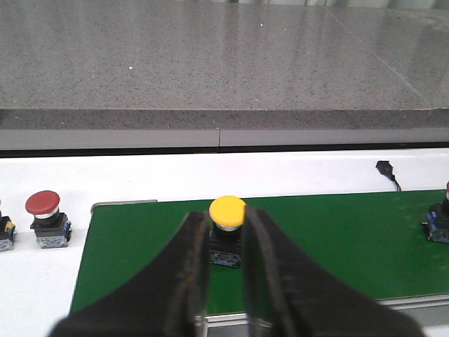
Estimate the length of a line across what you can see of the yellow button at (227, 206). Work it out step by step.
Physical span ≈ 2.4 cm
Edge pixels: (227, 196), (227, 226)
Apparent span = 226 - 196 = 30 px
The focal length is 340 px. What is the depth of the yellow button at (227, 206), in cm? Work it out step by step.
Distance from the camera = focal length × physical span / apparent span = 340 × 2.4 / 30 = 27.2 cm
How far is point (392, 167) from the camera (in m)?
0.612
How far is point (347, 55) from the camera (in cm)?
78.5
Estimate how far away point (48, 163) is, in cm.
58.0
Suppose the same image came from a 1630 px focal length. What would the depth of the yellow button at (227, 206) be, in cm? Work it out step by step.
Distance from the camera = focal length × physical span / apparent span = 1630 × 2.4 / 30 = 130.4 cm
